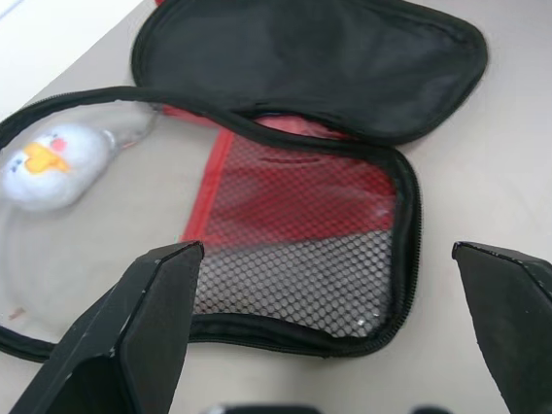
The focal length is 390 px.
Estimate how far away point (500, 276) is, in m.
0.081
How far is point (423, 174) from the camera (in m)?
0.201
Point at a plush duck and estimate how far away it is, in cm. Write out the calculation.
Pixel: (59, 165)
Endpoints: (17, 204), (93, 128)
Apparent size = √((93 − 17)² + (204 − 128)²) = 107 px
Real size ≈ 7.0 cm
Depth = focal length × real size / apparent size = 390 × 7.0 / 107 = 25.5 cm
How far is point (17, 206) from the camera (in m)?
0.276
